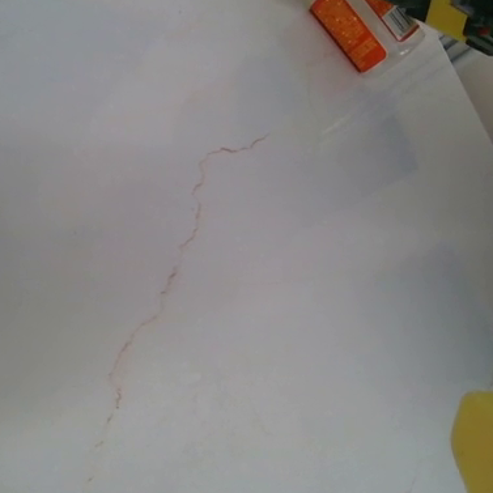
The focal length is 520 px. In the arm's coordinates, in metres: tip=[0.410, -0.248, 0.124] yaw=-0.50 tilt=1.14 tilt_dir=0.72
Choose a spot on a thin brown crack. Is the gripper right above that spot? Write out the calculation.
Thin brown crack: pixel (115, 375)
Where the gripper would land: (7, 479)
Offset right in the image ≈ 0.036 m
Offset up in the image ≈ 0.040 m
Image right, in the arm's axes = (cos(yaw), sin(yaw)) = (cos(-0.50), sin(-0.50)) = (0.878, -0.479)
Image up, in the arm's axes = (-sin(yaw), cos(yaw)) = (0.479, 0.878)
Move = offset right · image right + offset up · image up = 0.036 · (0.878, -0.479) + 0.040 · (0.479, 0.878) = (0.051, 0.018) m
Goal = tip + move = (0.410, -0.248) + (0.051, 0.018) = (0.461, -0.230) m
Length of the move = √(0.051² + 0.018²) = 0.054 m
Lined up (within 0.02 m)? 0.054 ≥ 0.02, so no
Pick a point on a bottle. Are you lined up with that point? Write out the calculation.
Bottle: pixel (372, 29)
Where the gripper would land: (7, 479)
Offset right in the image ≈ 0.217 m
Offset up in the image ≈ 0.341 m
Image right, in the arm's axes = (cos(yaw), sin(yaw)) = (cos(-0.50), sin(-0.50)) = (0.878, -0.479)
Image up, in the arm's axes = (-sin(yaw), cos(yaw)) = (0.479, 0.878)
Move = offset right · image right + offset up · image up = 0.217 · (0.878, -0.479) + 0.341 · (0.479, 0.878) = (0.354, 0.195) m
Goal = tip + move = (0.410, -0.248) + (0.354, 0.195) = (0.764, -0.053) m
Length of the move = √(0.354² + 0.195²) = 0.404 m
Lined up (within 0.02 m)? 0.404 ≥ 0.02, so no
